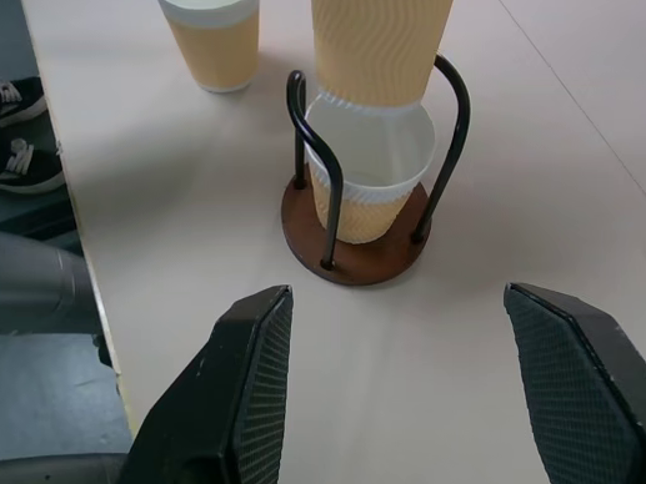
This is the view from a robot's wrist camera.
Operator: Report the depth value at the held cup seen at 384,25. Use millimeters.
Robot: 189 mm
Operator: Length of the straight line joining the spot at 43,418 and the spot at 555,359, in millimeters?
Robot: 1100 mm
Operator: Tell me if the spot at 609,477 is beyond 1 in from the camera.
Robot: yes
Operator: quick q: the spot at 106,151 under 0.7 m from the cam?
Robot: yes
